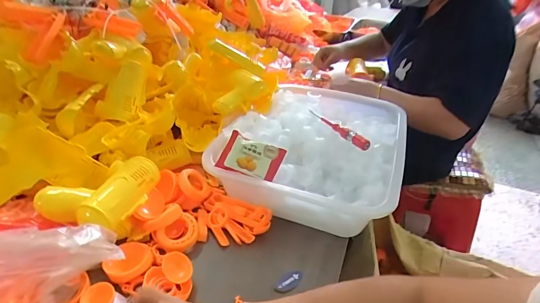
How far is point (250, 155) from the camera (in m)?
0.496
